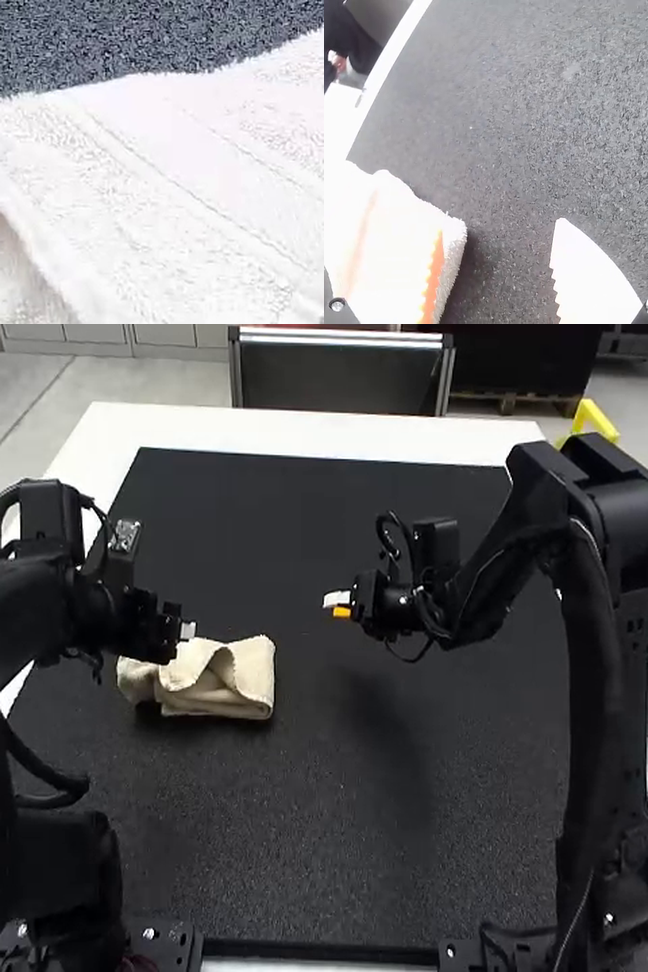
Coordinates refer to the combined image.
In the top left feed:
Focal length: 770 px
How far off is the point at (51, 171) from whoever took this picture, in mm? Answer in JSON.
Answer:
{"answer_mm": 195}
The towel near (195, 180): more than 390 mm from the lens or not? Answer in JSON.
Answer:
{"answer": false}
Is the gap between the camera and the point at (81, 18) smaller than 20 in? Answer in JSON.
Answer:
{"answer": true}
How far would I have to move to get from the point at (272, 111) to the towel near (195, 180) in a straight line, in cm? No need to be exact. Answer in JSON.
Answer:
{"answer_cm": 3}
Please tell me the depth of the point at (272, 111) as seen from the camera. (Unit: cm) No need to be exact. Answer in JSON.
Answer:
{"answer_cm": 20}
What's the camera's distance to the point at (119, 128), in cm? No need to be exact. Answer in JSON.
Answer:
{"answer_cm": 21}
